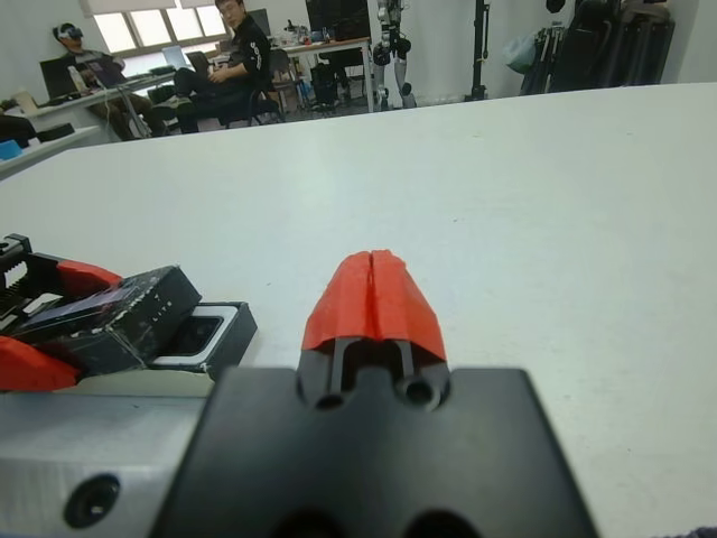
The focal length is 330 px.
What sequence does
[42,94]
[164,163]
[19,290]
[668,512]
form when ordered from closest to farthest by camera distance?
[668,512] < [19,290] < [164,163] < [42,94]

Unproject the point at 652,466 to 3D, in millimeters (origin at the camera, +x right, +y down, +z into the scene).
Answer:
(99, 61, 114)

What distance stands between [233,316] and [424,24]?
332.1 centimetres

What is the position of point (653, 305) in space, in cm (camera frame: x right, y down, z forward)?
(14.6, 0.8, 17.1)

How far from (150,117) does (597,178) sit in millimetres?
3101

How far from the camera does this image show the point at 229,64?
241.5 cm

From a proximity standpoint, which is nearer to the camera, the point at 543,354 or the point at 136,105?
the point at 543,354

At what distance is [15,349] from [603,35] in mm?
2251

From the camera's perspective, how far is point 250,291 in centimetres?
22.5

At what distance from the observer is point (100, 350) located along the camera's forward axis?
144 millimetres

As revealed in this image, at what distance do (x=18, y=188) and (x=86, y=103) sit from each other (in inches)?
91.88

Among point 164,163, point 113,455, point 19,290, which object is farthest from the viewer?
point 164,163

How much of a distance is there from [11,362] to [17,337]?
0.056 feet

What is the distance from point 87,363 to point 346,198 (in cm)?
23.8

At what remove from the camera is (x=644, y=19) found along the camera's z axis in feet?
5.933

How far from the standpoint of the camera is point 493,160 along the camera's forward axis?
1.167 feet

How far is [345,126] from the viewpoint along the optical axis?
557 mm

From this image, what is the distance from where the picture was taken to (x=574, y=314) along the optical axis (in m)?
0.173

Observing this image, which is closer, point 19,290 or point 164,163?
point 19,290

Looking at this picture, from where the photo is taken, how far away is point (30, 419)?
0.538ft

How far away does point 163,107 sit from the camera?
2361mm

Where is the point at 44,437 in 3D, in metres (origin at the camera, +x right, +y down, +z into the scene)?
(-0.155, 0.070, 0.155)
